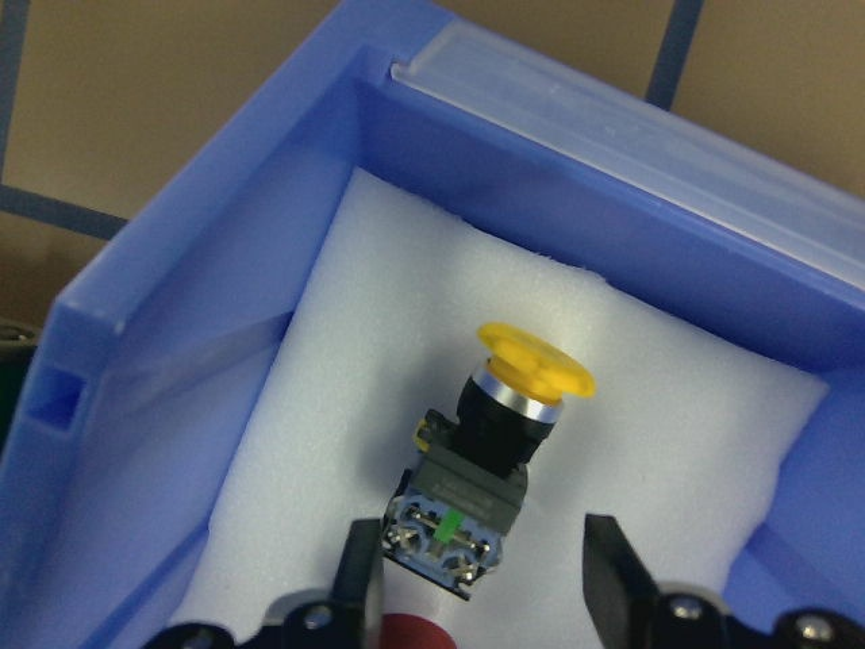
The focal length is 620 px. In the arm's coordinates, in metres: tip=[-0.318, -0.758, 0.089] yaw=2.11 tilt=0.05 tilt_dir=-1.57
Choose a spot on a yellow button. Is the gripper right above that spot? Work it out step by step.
Yellow button: pixel (493, 465)
Where the gripper would land: (480, 511)
Gap right in the image ≈ 0.004 m
Gap up in the image ≈ 0.013 m
Image right, in the arm's axes = (cos(yaw), sin(yaw)) = (cos(2.11), sin(2.11)) = (-0.513, 0.858)
Image up, in the arm's axes = (-sin(yaw), cos(yaw)) = (-0.858, -0.513)
Move = gap right · image right + gap up · image up = 0.004 · (-0.513, 0.858) + 0.013 · (-0.858, -0.513) = (-0.013, -0.003) m
Target = tip + move = (-0.318, -0.758) + (-0.013, -0.003) = (-0.331, -0.761) m
Length of the move = √((-0.013)² + (-0.003)²) = 0.013 m
Lined up (within 0.02 m)? 0.013 < 0.02, so yes
